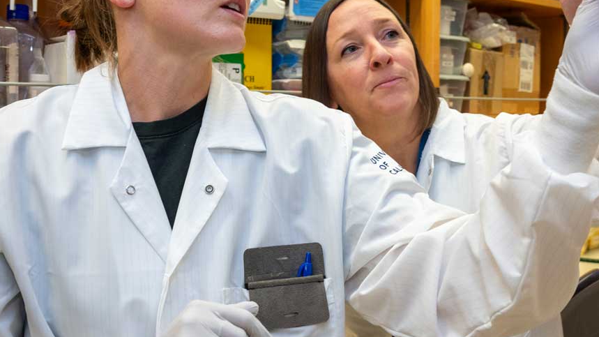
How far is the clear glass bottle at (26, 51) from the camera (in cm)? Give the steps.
Edges: (21, 3), (35, 95)
Physical size: about 21.6 cm
Size in the image = sqrt((35 - 21)^2 + (95 - 3)^2) = 93 px
Focal length: about 640 px
Depth = focal length * physical size / size in the image = 640 * 21.6 / 93 = 148.6 cm
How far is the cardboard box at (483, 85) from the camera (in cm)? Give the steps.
Edges: (486, 49), (484, 114)
Physical size: about 23.9 cm
Size in the image = sqrt((486 - 484)^2 + (114 - 49)^2) = 65 px
Depth = focal length * physical size / size in the image = 640 * 23.9 / 65 = 235.3 cm
